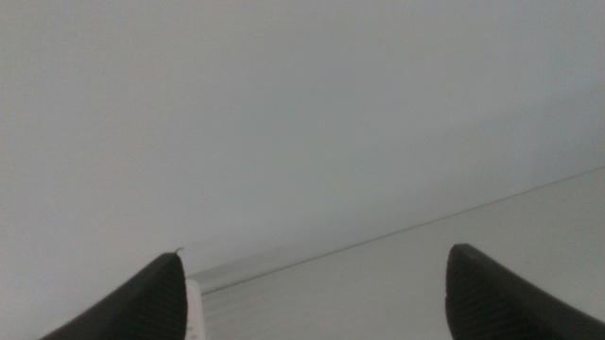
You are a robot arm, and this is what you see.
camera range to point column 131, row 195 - 0.566 m
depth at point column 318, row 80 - 0.557 m
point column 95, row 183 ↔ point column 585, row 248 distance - 0.702 m
